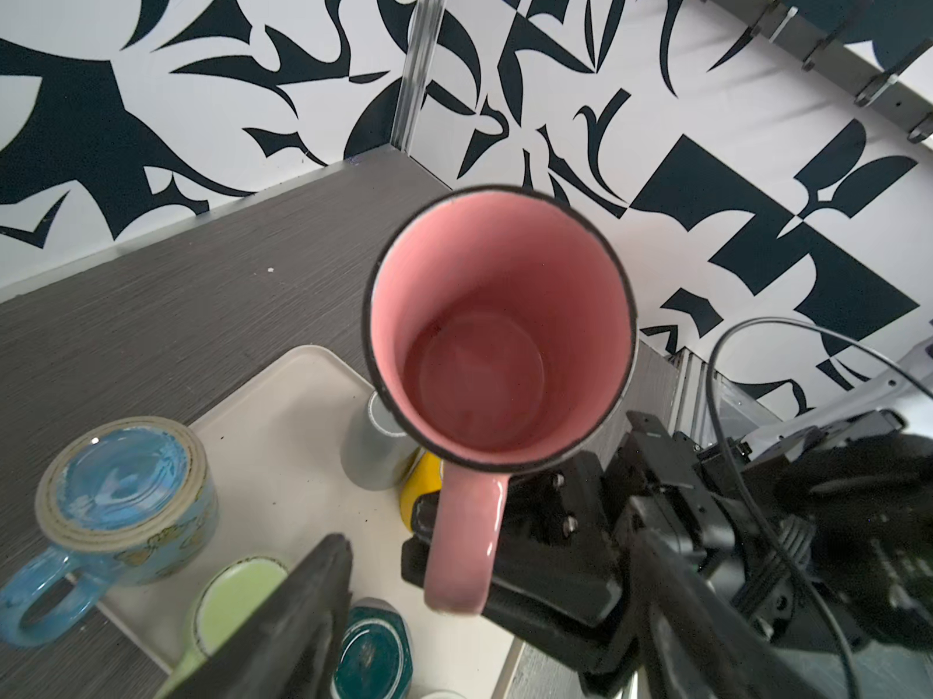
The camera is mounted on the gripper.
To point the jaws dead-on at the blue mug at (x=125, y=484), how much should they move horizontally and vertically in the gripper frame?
It's 23.2 centimetres left and 10.7 centimetres down in the gripper's frame.
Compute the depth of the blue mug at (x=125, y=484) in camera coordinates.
Its depth is about 25.2 centimetres.
